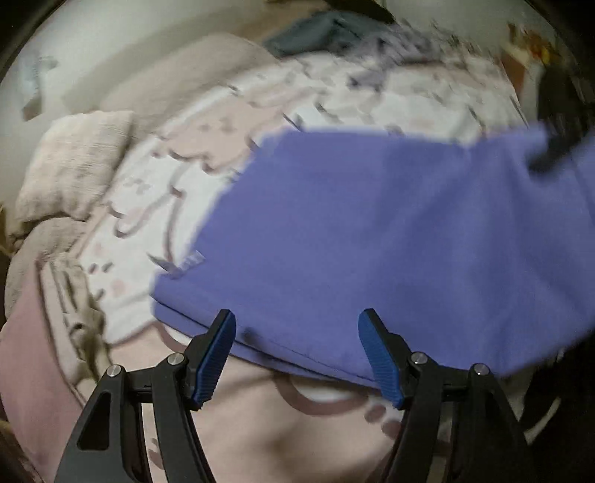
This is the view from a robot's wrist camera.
- I want to know how far point (165,366) is from the camera.
- 66 mm.
- Of point (395,356) and the patterned bedspread at (156,185), which has the smaller depth?
- Point (395,356).
- Tell me how far it is between point (395,356) and the patterned bedspread at (156,185).
- 428 mm.
- I need to know which of point (131,204) and point (223,232) is farther from the camera.
- Point (131,204).
- Tell me the distance between point (410,117) and point (165,366).
- 388 mm.
